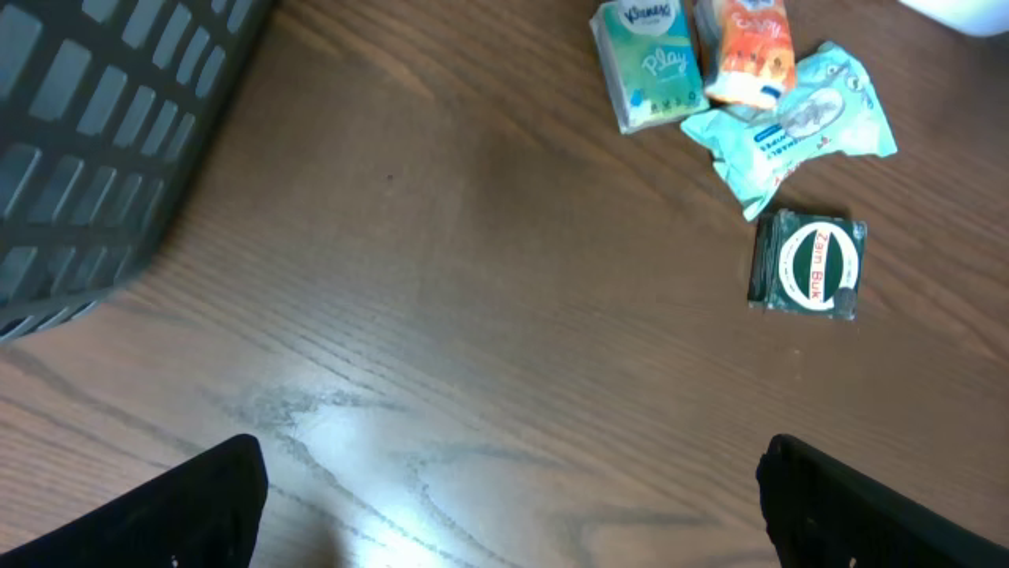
How much jaw opening does the dark green packet require? Answer: I'd say 6.6cm.
what is distance between the snack bag at (744, 32) and the dark green packet at (811, 245) Answer: It's about 13.6cm.
